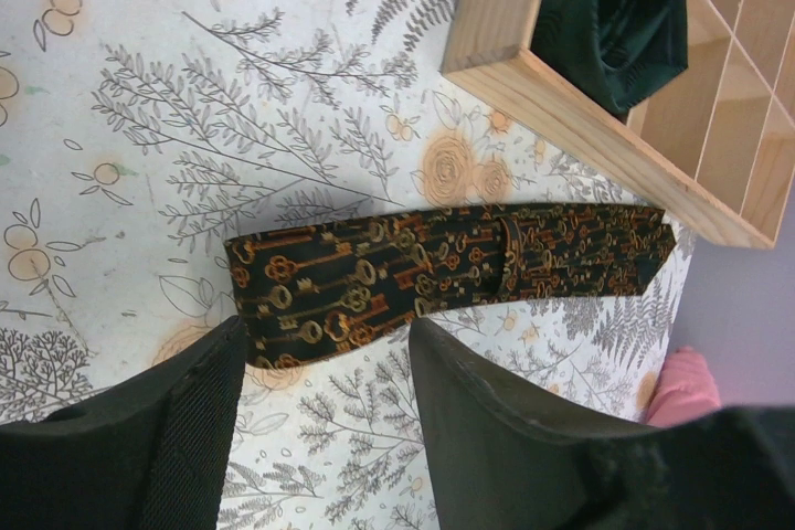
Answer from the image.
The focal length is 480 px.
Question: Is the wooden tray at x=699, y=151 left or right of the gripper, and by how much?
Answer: Right by 0.269 m.

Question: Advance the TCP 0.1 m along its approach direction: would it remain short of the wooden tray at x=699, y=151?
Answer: Yep.

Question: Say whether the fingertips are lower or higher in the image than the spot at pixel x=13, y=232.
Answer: Lower.

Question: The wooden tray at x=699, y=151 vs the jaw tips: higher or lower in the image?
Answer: Higher.

